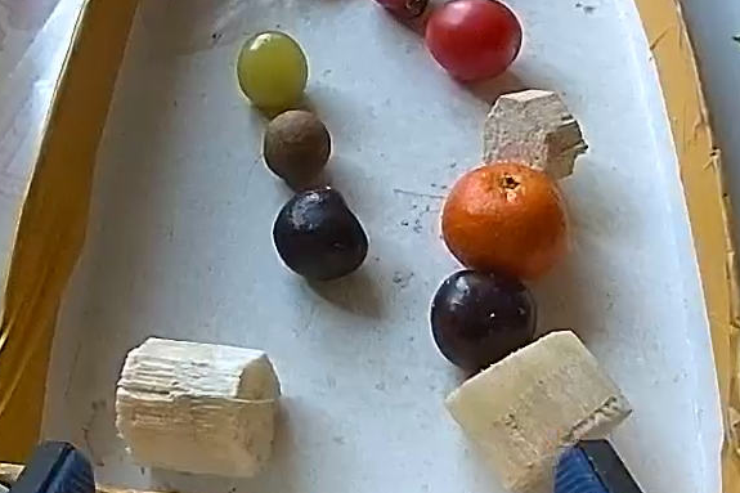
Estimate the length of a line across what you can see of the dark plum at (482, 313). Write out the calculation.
Real size ≈ 2.8 cm
Endpoints: (433, 342), (526, 288)
Size in pixels = √((526 − 433)² + (342 − 288)²) = 108 px
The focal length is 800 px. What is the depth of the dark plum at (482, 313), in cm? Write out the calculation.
Distance = focal length × real size / size in pixels = 800 × 2.8 / 108 = 20.7 cm
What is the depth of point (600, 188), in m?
0.245
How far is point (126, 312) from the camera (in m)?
0.229
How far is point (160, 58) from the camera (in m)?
0.281
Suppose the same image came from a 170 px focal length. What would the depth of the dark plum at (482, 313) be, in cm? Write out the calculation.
Distance = focal length × real size / size in pixels = 170 × 2.8 / 108 = 4.4 cm
